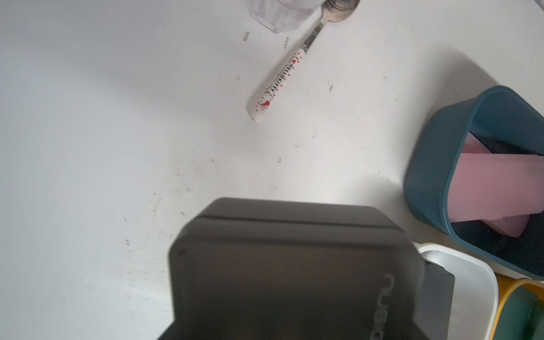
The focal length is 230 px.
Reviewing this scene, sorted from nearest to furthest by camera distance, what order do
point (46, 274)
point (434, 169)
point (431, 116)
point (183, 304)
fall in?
point (183, 304)
point (46, 274)
point (434, 169)
point (431, 116)

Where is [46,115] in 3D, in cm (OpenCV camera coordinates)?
(-17.3, -3.9, 19.6)

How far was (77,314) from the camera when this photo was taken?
206 millimetres

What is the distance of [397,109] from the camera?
273 millimetres

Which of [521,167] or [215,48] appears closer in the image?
[215,48]

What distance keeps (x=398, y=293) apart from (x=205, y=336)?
0.179 feet

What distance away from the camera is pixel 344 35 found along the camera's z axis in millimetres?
252

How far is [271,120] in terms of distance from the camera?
9.36 inches

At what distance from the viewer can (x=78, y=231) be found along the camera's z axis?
8.00 inches

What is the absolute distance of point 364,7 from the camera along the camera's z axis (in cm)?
25.6

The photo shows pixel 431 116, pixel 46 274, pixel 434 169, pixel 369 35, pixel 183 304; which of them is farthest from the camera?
pixel 431 116

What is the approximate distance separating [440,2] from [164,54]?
32.9 cm

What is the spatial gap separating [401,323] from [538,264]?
1.309ft

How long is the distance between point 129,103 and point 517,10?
515 millimetres

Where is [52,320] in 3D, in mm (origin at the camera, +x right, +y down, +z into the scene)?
(-178, 115, 202)

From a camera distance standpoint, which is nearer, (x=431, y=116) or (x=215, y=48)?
(x=215, y=48)

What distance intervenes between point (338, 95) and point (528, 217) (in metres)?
0.340

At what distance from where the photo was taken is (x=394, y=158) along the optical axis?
10.87 inches

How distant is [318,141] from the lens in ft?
0.822

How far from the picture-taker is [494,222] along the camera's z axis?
30.2cm

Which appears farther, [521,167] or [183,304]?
[521,167]

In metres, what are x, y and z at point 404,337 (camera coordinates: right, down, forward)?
(0.039, 0.046, 0.064)

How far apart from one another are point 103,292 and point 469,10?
1.678ft
